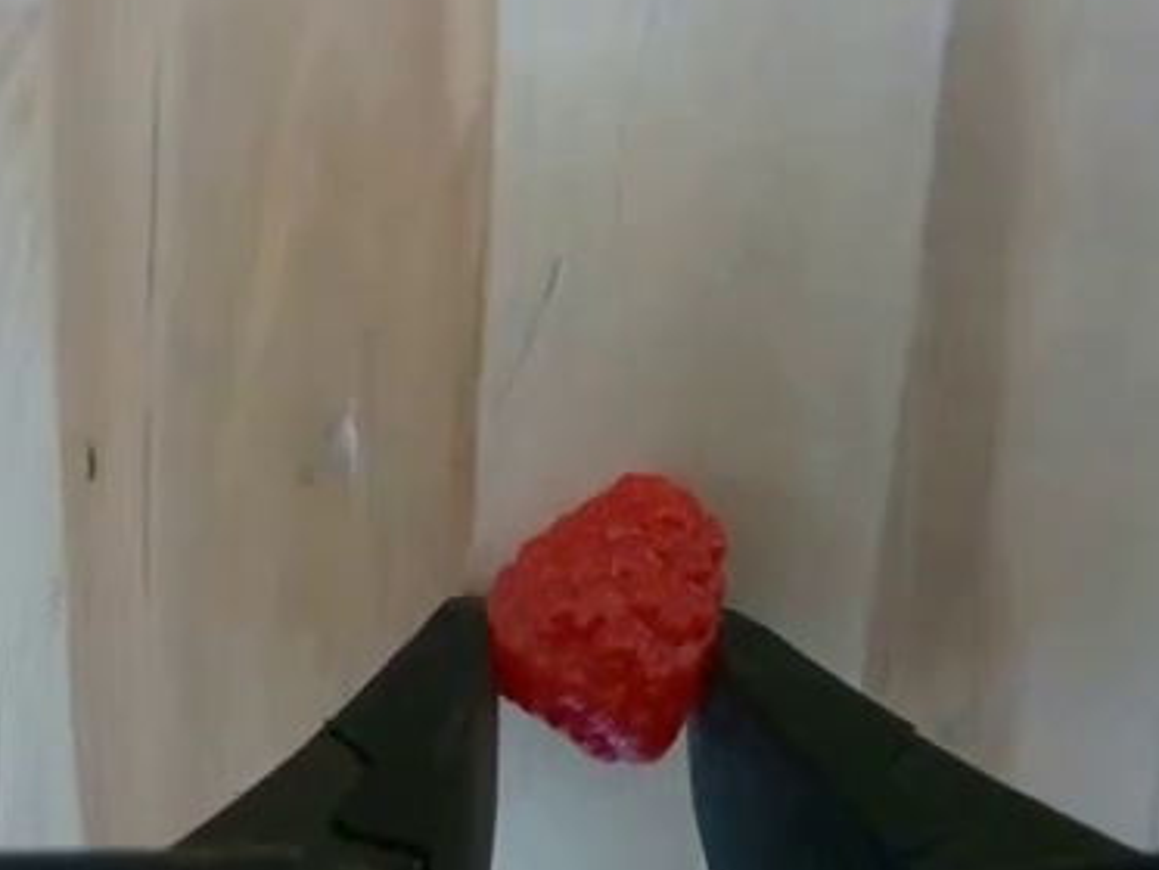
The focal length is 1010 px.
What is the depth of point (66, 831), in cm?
11.3
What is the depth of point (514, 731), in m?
0.112
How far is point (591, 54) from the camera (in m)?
0.096
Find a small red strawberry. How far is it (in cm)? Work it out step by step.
Position in the image: (604, 616)
Edges: (543, 720), (695, 496)
Span in the image = √((695 - 543)² + (720 - 496)²) = 271 px
Real span ≈ 2.7 cm
Distance from the camera = focal length · real span / span in the image = 1010 · 2.7 / 271 = 10.1 cm
